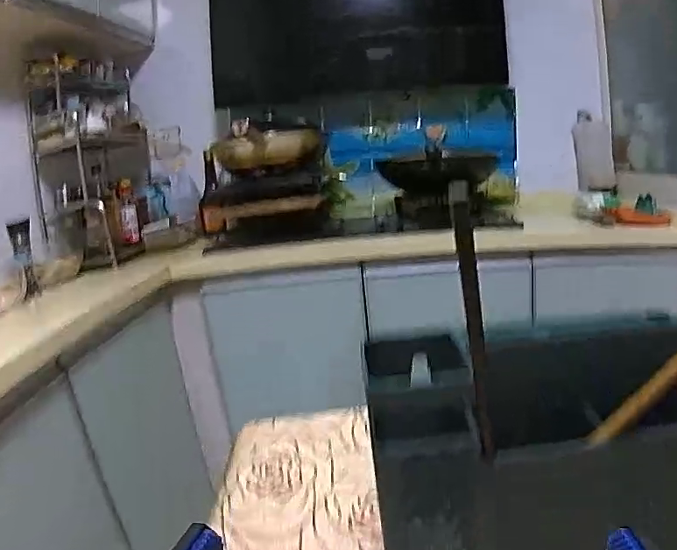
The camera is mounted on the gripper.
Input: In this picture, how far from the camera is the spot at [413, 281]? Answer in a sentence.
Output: Along the camera's viewing axis, the spot at [413, 281] is 1.138 m out.
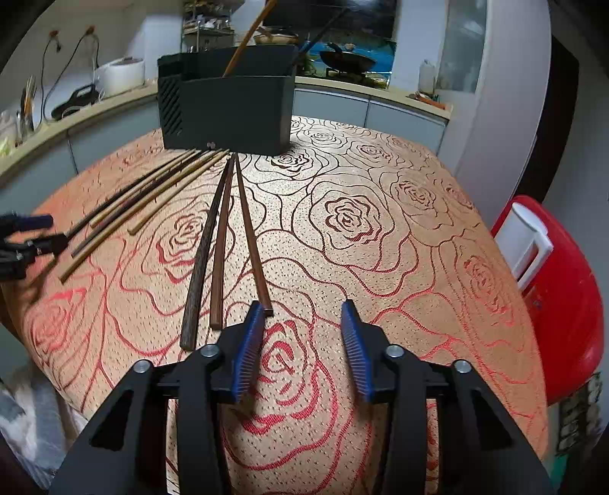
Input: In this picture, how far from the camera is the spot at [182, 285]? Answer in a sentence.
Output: Along the camera's viewing axis, the spot at [182, 285] is 0.137 m out.
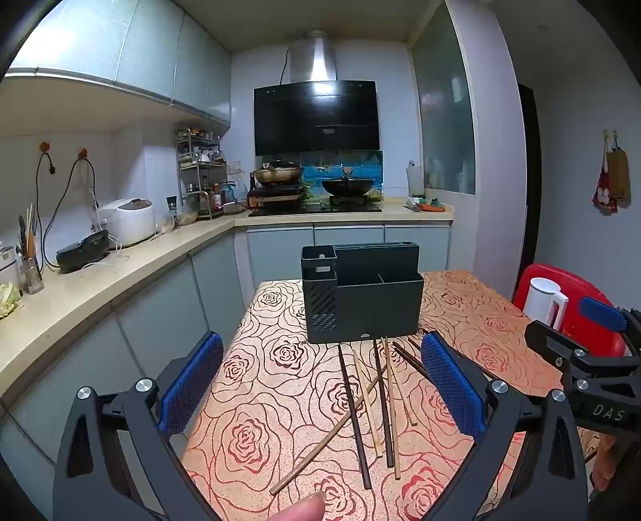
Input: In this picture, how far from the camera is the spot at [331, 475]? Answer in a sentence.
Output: Along the camera's viewing axis, the spot at [331, 475] is 0.196 m out.
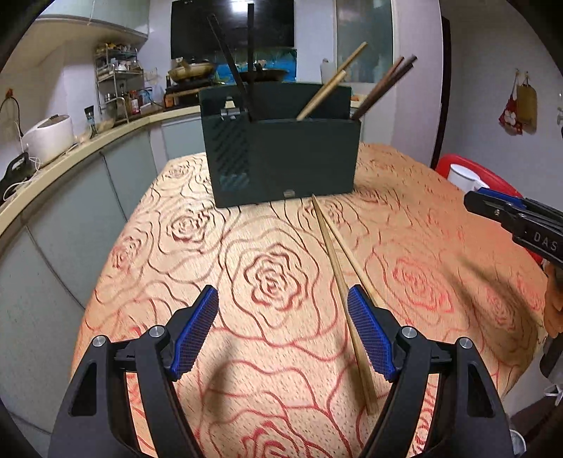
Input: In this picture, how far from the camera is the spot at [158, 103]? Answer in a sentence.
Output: Along the camera's viewing axis, the spot at [158, 103] is 1.058 m out.
